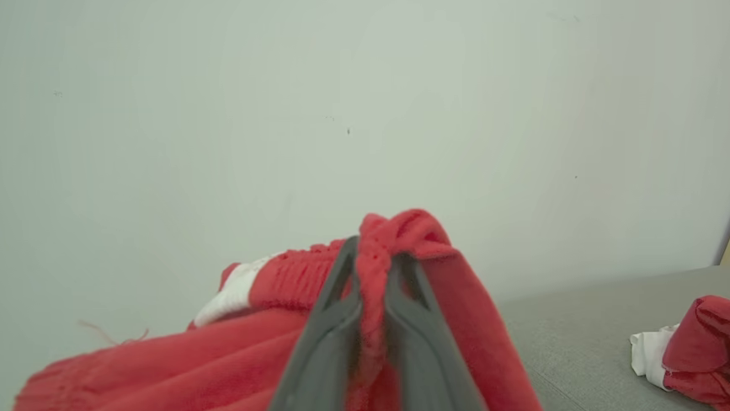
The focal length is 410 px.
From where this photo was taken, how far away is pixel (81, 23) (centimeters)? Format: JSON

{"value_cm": 45.7}

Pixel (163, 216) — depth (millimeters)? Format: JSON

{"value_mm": 549}

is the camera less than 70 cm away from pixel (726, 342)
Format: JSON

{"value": true}

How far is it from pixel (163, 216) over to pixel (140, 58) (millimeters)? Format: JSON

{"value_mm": 198}

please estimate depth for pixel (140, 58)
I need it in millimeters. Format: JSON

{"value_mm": 491}

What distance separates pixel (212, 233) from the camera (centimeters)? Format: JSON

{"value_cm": 58.2}

